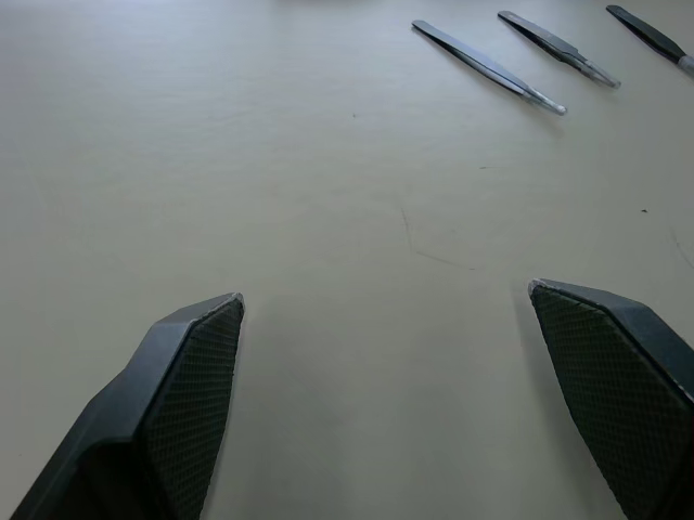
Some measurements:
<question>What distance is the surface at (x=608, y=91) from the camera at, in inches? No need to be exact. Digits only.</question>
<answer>8</answer>
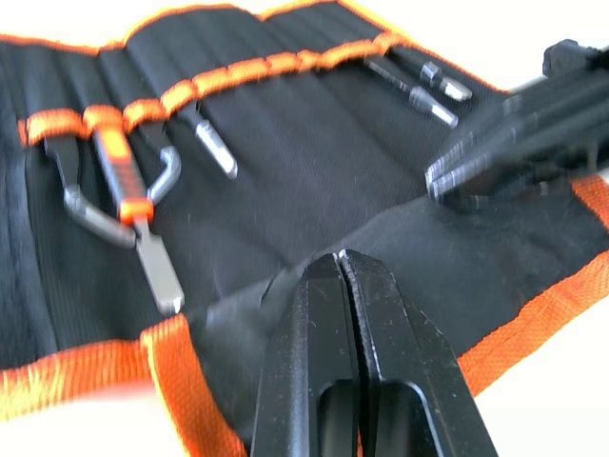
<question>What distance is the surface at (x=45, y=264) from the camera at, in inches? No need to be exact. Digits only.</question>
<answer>4</answer>
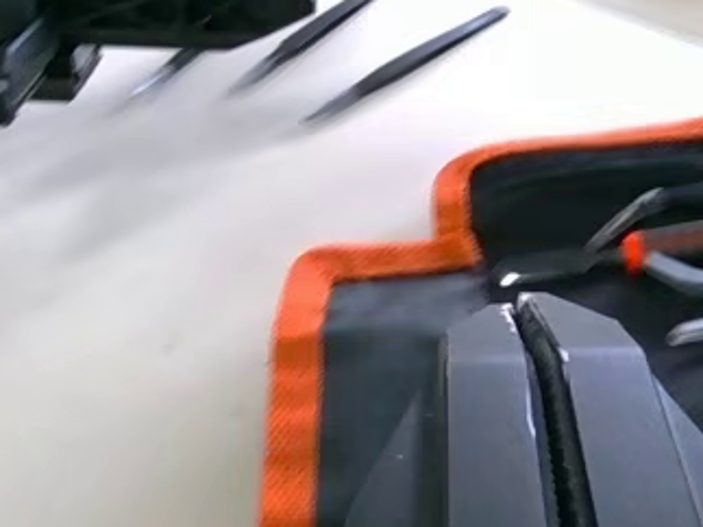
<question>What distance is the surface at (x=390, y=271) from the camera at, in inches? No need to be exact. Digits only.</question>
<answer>9</answer>
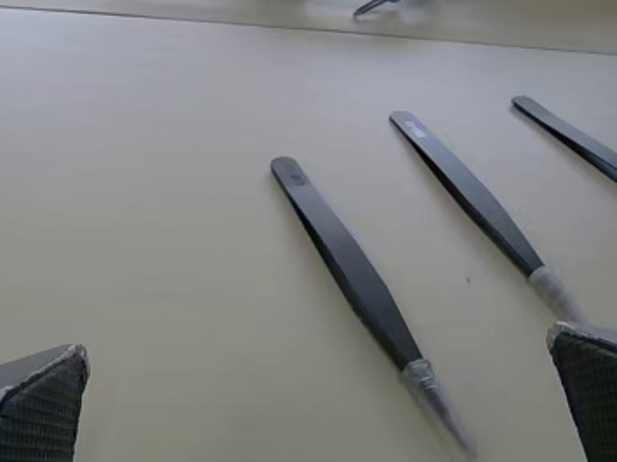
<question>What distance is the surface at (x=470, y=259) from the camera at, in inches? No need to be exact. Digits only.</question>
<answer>7</answer>
